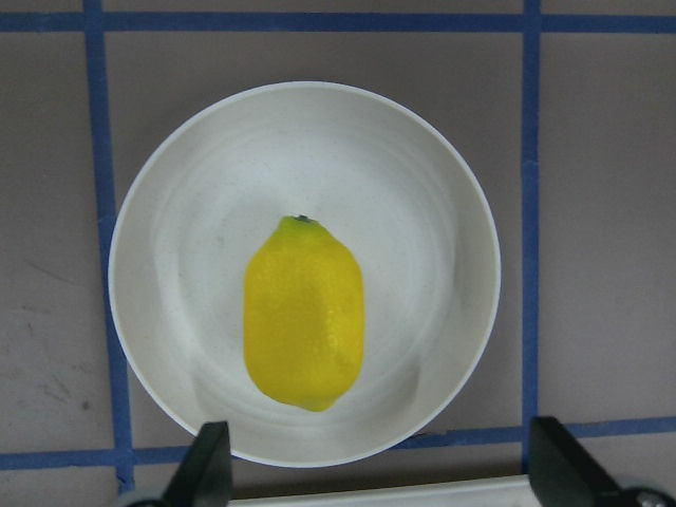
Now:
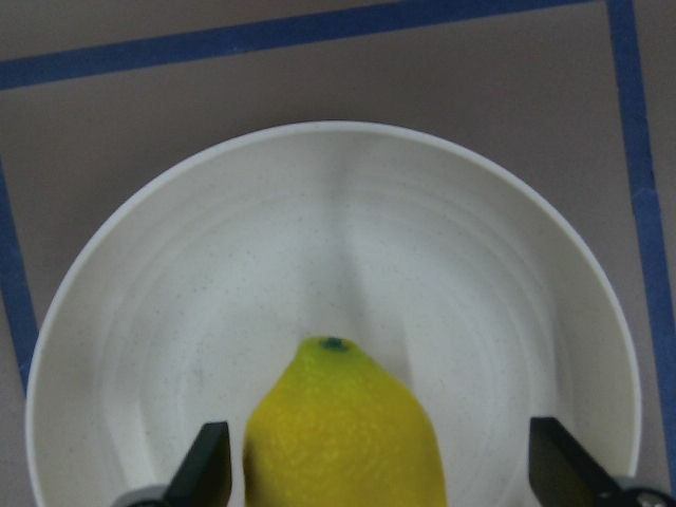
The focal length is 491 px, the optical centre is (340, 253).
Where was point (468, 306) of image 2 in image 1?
[404, 221]
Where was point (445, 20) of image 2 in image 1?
[415, 29]
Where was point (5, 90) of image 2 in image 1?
[116, 30]
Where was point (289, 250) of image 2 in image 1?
[292, 166]
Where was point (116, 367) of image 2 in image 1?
[168, 226]
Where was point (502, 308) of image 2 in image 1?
[425, 225]
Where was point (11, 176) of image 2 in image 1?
[112, 89]
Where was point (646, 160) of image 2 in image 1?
[534, 142]
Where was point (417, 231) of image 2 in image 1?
[377, 166]
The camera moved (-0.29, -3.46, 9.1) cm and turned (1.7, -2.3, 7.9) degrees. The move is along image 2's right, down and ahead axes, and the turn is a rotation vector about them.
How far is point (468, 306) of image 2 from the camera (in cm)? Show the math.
In image 1: (404, 221)
Lens distortion: small
Corrected for the turn = (404, 221) rotated by (-1.7, 2.3, -7.9) degrees = (420, 226)
Disparity in y = 226 − 306 = -80 px
Pixels from centre = 226 − 253 = -27 px
Depth = (focal length × move down − pixels from centre × move ahead) ÷ disparity = (491 × (-3.46) − (-27) × 9.1) ÷ (-80) = (-1698.86 − (-245.7)) ÷ (-80) = -1453.16 ÷ (-80) = 18.2 cm
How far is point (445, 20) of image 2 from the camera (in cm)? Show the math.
In image 1: (415, 29)
Lens distortion: small
Corrected for the turn = (415, 29) rotated by (-1.7, 2.3, -7.9) degrees = (404, 36)
Disparity in x = 404 − 445 = -41 px
Pixels from centre = 404 − 340 = 64 px
Depth = (focal length × move right − pixels from centre × move ahead) ÷ disparity = (491 × (-0.29) − 64 × 9.1) ÷ (-41) = (-142.39 − 582.4) ÷ (-41) = -724.79 ÷ (-41) = 17.7 cm
